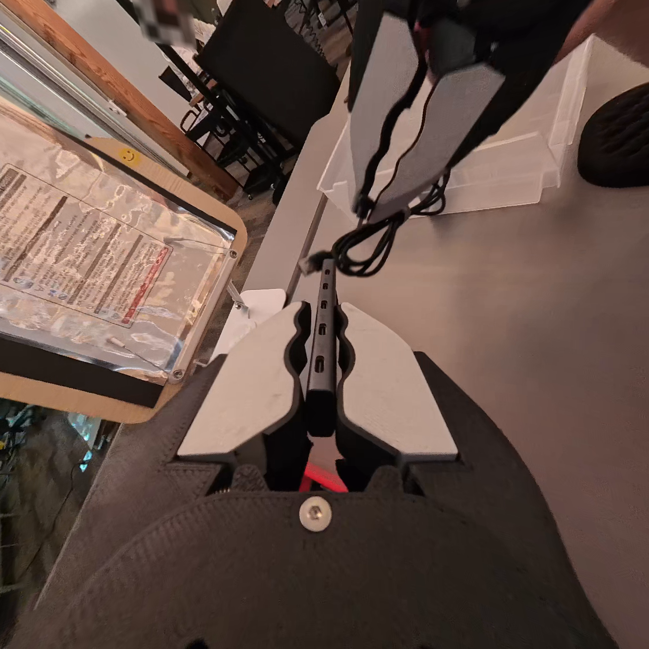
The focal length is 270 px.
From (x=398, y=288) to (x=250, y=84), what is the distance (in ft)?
2.833

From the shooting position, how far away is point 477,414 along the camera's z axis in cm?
7.2

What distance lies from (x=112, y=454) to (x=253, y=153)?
303.9cm

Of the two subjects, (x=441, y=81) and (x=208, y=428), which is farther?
(x=441, y=81)

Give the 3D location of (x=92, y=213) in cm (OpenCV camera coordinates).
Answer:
(-29.2, -14.0, 34.2)

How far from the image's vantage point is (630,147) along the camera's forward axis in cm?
27.1

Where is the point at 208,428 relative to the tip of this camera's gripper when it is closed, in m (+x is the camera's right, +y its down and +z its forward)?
(-0.029, 0.036, -0.074)

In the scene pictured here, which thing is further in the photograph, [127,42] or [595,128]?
[127,42]

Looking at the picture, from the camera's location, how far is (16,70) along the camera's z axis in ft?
8.703

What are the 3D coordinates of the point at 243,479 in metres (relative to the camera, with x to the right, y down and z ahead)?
(-0.017, 0.033, 0.058)

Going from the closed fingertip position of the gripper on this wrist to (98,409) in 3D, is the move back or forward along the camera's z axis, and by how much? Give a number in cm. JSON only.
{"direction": "forward", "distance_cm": 19.0}

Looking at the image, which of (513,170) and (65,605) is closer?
(65,605)

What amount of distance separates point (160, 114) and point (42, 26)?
736 mm

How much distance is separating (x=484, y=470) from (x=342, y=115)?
2.818ft

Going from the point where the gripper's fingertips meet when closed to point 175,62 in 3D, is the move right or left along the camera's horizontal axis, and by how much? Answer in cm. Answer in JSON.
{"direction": "left", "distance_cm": 79.6}

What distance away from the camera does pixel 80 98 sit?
3.301m

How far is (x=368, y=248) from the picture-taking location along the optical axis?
0.447m

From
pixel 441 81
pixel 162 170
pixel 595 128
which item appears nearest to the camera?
pixel 441 81

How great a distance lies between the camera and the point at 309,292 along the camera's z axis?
1.621 ft

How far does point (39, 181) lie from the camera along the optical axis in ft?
1.039

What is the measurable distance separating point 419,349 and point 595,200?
239 millimetres

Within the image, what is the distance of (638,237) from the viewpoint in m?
0.255

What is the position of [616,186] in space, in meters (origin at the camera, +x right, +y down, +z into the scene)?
(0.300, -0.142, 0.280)

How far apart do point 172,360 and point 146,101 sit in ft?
9.924

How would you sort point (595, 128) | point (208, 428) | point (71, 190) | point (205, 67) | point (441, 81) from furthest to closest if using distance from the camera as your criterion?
point (205, 67)
point (71, 190)
point (595, 128)
point (441, 81)
point (208, 428)

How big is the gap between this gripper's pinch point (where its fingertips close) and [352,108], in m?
0.115

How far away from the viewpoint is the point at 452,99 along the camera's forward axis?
0.446ft
